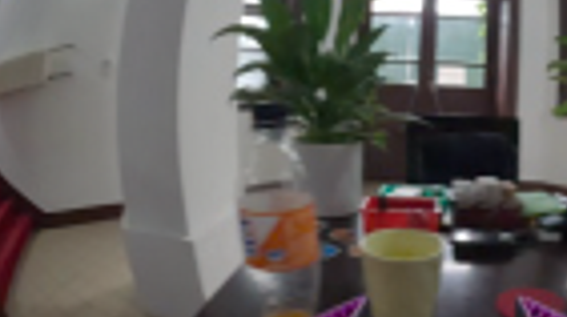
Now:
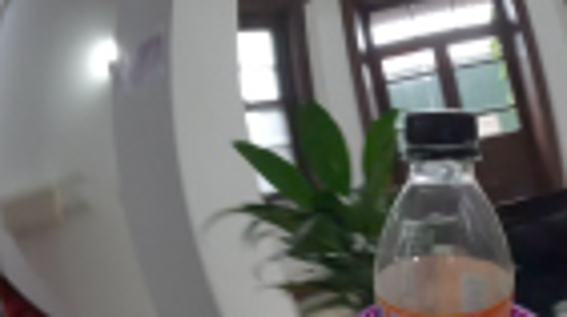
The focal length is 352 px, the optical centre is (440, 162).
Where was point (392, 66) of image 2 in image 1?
[381, 0]
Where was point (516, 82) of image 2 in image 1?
[492, 44]
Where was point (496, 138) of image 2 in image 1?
[459, 89]
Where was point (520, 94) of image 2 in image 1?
[492, 55]
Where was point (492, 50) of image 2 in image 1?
[478, 10]
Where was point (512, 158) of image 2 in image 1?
[470, 113]
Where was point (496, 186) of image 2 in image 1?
hidden
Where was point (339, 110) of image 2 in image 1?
hidden
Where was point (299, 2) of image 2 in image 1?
out of view
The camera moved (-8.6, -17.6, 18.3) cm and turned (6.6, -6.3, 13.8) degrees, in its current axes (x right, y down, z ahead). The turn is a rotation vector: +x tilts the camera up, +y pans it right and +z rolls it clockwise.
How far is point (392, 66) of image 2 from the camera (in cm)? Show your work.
Match in image 1: (381, 0)
Lens distortion: too large to triangulate
Estimated depth ≈ 364.0 cm
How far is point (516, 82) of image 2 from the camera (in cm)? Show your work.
Match in image 1: (492, 44)
Lens distortion: too large to triangulate
Estimated depth ≈ 348.0 cm
